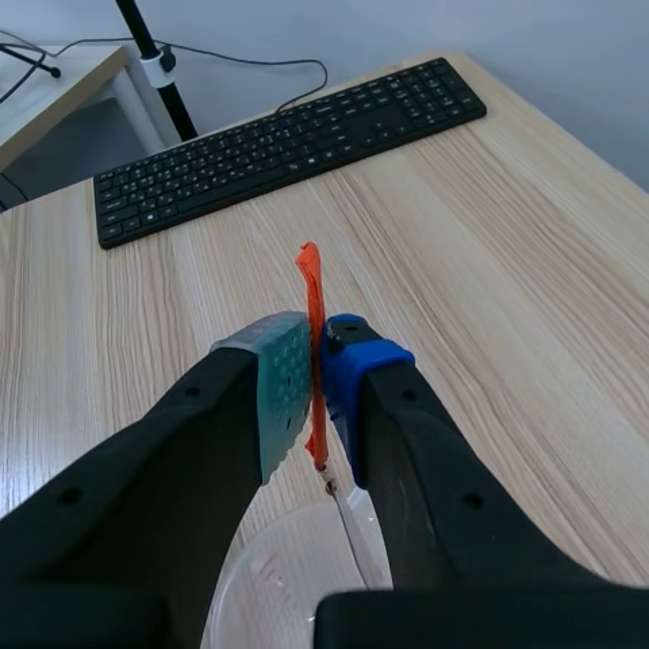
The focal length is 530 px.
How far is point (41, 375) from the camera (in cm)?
44.0
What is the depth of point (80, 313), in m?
0.48
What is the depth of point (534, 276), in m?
0.42
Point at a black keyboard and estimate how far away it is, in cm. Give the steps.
Pixel: (285, 129)
Edges: (95, 214), (466, 83)
Span in the image = √((466 - 95)² + (214 - 83)²) = 393 px
Real span ≈ 42.1 cm
Depth = focal length × real span / span in the image = 530 × 42.1 / 393 = 56.8 cm
